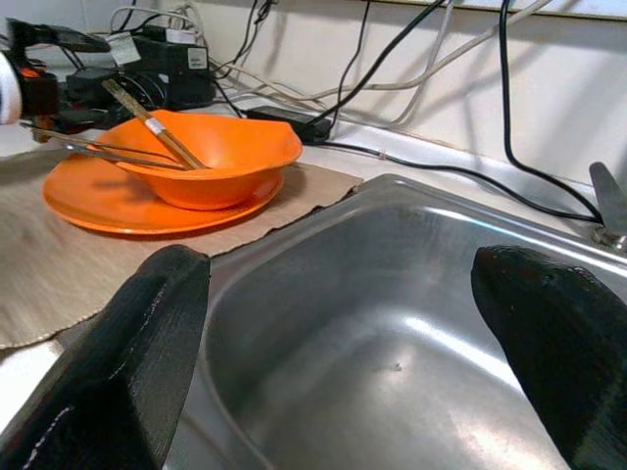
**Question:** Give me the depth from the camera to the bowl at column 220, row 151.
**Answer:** It's 44.9 cm away.

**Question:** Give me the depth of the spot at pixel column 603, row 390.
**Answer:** It's 6.1 cm away.

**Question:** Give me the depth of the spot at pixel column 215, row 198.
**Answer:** It's 34.6 cm away.

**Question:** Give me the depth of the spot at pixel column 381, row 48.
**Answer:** It's 55.0 cm away.

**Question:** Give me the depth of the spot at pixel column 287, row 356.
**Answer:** It's 40.6 cm away.

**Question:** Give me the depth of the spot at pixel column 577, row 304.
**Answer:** It's 6.6 cm away.

